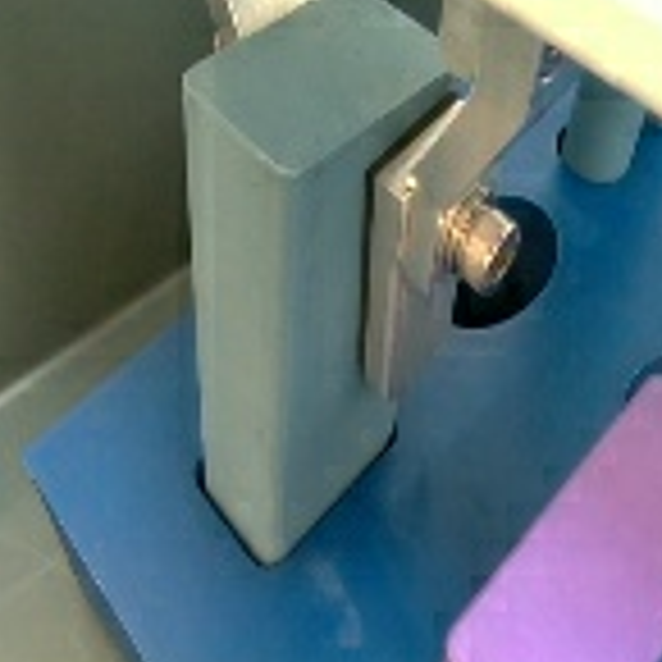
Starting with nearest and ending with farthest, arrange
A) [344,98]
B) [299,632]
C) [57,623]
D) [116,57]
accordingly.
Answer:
[344,98] → [299,632] → [57,623] → [116,57]

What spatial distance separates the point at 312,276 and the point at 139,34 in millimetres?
147

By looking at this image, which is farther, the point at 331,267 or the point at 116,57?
the point at 116,57

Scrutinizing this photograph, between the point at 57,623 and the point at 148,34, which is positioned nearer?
the point at 57,623

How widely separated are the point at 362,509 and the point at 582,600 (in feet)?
0.225

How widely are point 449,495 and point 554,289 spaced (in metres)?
0.058

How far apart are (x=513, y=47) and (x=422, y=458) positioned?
0.254 ft

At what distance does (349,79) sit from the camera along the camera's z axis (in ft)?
0.374

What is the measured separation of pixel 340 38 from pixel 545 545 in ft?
0.224

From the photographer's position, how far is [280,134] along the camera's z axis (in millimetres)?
105

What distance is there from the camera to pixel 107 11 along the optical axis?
22.4cm

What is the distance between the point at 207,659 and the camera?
0.139 meters

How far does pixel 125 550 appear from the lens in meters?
0.149

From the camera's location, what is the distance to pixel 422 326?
0.132 metres

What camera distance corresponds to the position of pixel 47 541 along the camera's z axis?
8.09 inches

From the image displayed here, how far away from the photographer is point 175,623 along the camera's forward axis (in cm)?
14.3

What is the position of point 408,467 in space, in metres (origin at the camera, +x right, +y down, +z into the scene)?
(0.017, 0.023, 0.159)

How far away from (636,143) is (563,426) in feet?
0.282

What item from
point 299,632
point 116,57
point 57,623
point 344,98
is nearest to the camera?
point 344,98

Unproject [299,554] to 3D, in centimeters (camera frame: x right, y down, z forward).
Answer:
(-0.7, 3.6, 15.1)

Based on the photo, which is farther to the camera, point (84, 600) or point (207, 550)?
point (84, 600)

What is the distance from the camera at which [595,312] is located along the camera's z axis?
0.182 m

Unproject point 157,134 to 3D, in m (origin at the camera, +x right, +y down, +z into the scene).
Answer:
(-0.059, -0.049, 0.245)
